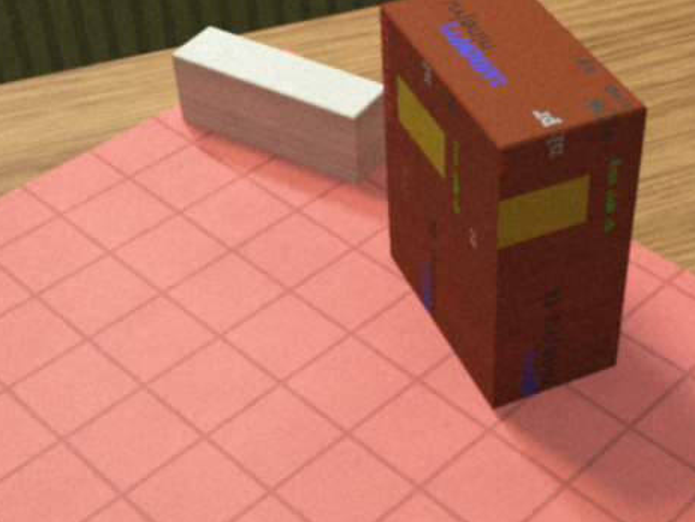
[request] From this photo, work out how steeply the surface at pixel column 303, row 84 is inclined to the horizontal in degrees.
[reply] 0
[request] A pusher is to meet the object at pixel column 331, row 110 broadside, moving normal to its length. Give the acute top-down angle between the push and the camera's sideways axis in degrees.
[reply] 54
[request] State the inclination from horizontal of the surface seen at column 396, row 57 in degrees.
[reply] 90
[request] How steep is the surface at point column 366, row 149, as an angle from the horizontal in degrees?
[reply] 90
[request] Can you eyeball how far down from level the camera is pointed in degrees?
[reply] 41
